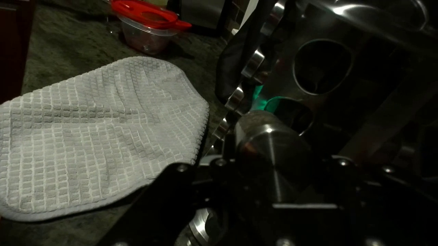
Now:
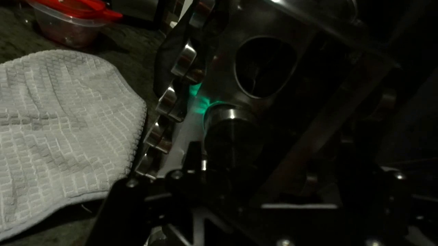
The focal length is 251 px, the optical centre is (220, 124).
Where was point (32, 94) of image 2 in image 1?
[119, 93]
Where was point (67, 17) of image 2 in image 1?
[147, 28]
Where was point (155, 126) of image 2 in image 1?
[223, 122]
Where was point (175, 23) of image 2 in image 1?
[236, 30]
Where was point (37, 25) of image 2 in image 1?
[123, 35]
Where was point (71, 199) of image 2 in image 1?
[149, 180]
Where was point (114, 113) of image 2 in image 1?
[182, 112]
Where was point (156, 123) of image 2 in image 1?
[223, 119]
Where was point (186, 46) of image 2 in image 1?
[255, 52]
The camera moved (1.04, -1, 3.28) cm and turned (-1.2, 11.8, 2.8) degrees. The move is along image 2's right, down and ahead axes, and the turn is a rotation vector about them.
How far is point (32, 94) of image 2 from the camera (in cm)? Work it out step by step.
Same point in image 1: (119, 93)
Lens distortion: small
Corrected for the turn = (119, 93) rotated by (1.2, -11.8, -2.8) degrees = (50, 91)
Shift in x = 50 − 32 = 18 px
Pixels from centre = 50 − 220 = -170 px
Depth = (focal length × move right − pixels from centre × move ahead) / shift = (251 × 1.04 − (-170) × 3.28) / 18 = (261.04 − (-557.6)) / 18 = 818.64 / 18 = 45.5 cm
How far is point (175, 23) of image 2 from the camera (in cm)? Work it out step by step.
Same point in image 1: (236, 30)
Lens distortion: small
Corrected for the turn = (236, 30) rotated by (1.2, -11.8, -2.8) degrees = (179, 24)
Shift in x = 179 − 175 = 4 px, too small to triangulate
Depth ≈ 88.0 cm
